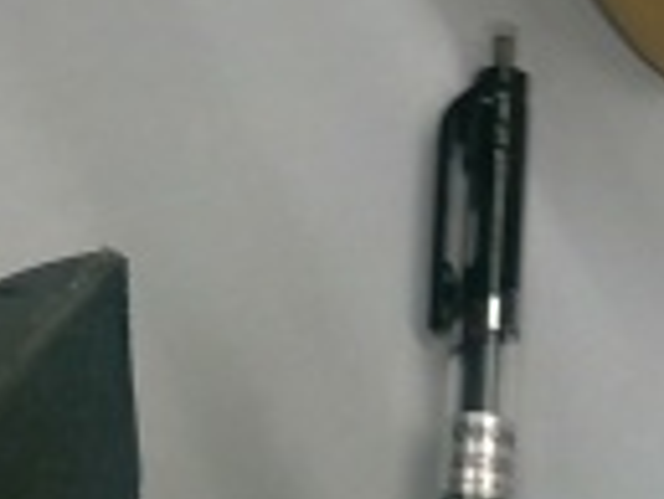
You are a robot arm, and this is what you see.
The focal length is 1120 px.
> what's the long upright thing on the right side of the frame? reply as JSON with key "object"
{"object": "black and clear click pen with a silver grip section"}
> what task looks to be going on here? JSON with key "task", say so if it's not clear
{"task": "unclear, nothing is being gripped or moved in view; possibly approaching items on a light surface"}
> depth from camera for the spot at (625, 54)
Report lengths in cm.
roughly 21.4 cm
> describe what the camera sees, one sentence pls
A blurry close view of a black click pen on a light grey surface, with a dark angular object at the lower left and a bit of something brown and curved in the top right corner.
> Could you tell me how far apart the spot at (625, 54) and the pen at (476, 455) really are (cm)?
roughly 9.2 cm
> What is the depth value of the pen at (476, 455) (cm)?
roughly 16.3 cm
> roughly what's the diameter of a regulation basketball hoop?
about 46 cm (18 in)
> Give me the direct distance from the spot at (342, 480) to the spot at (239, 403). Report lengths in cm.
roughly 1.9 cm
